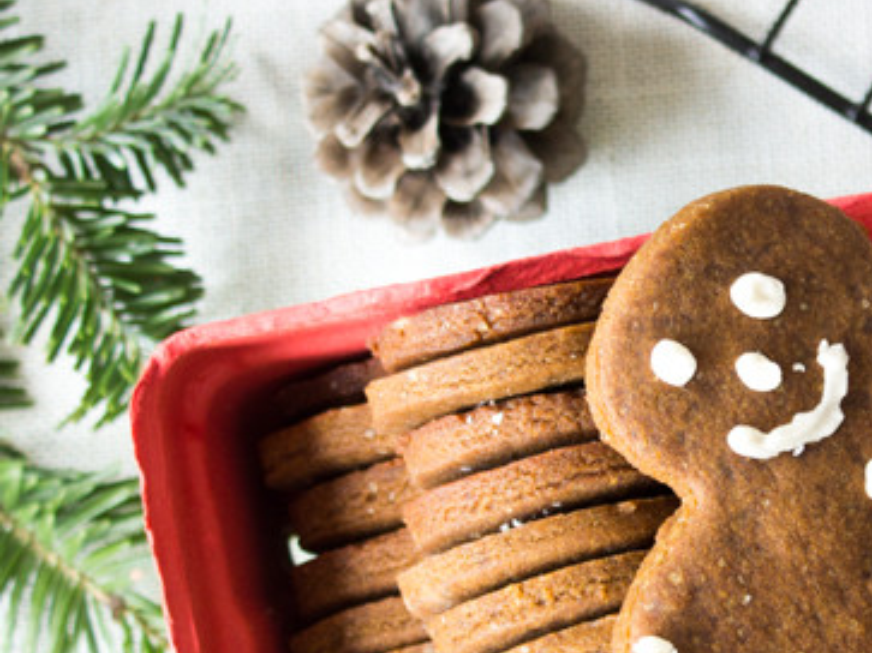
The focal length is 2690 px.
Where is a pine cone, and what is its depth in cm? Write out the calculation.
Pixel: (448, 99)
Edges: (320, 61), (584, 145)
Span in the image = √((584 - 320)² + (145 - 61)²) = 277 px
Physical span ≈ 3.7 cm
Distance = focal length · physical span / span in the image = 2690 · 3.7 / 277 = 35.9 cm
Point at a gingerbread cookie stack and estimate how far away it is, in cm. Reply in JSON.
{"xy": [488, 627], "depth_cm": 29.8}
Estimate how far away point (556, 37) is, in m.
0.367
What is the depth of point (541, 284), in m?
0.309
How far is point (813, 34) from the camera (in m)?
0.373
